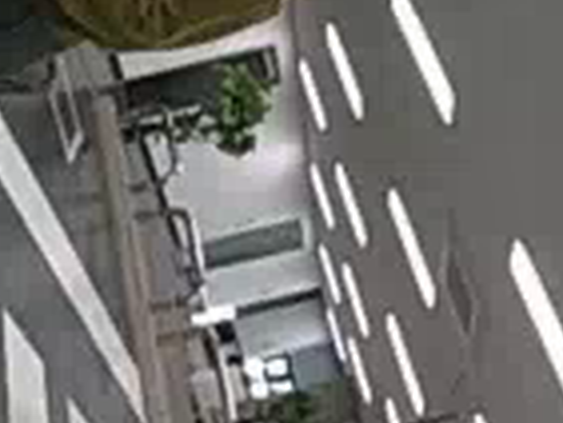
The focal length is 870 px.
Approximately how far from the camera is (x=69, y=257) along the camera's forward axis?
5816 mm

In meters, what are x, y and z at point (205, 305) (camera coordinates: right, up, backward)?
(-0.755, -0.931, -8.453)

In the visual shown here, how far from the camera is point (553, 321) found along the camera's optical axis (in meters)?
4.709

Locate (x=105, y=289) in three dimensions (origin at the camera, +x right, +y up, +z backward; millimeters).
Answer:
(-1408, -628, -6841)

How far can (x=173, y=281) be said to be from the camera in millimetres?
8439

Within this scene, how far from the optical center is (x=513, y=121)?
478.5cm

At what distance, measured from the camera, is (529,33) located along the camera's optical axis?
4.379 m

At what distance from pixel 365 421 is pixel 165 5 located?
6.845 meters

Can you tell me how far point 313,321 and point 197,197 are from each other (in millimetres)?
1663

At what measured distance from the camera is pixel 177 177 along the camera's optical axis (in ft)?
28.191

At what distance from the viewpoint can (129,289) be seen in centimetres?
771.1

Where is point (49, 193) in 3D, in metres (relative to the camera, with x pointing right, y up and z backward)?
(-1.530, 0.112, -5.686)

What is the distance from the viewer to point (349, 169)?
7654 millimetres

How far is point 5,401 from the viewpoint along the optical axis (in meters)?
3.600

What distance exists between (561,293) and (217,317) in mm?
4388
